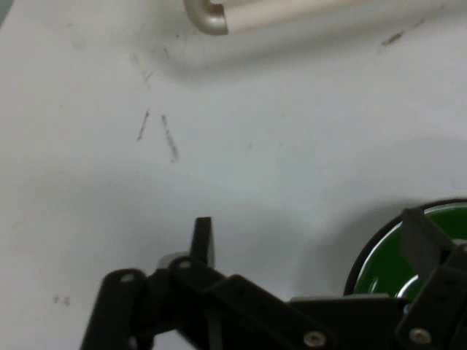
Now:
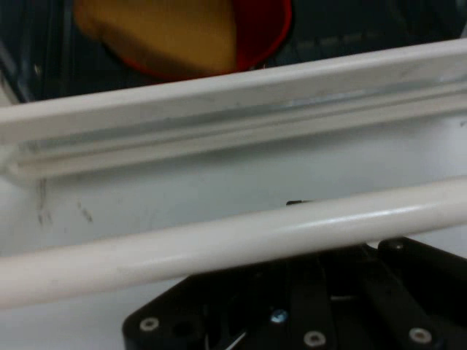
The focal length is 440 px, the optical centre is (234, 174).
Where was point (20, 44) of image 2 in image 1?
out of view
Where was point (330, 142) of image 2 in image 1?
out of view
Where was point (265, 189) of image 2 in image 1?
out of view
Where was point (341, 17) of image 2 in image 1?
out of view
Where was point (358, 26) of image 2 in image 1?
out of view
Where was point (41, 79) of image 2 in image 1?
out of view
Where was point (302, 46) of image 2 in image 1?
out of view
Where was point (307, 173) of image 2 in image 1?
out of view
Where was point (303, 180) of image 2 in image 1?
out of view
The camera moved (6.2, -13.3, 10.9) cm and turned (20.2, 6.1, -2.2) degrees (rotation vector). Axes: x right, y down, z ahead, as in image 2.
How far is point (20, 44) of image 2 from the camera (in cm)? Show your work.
In image 1: out of view, so can't triangulate
Depth by eye ~ 42.0 cm
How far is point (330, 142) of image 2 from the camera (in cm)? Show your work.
In image 1: out of view, so can't triangulate
Depth by eye ~ 38.7 cm
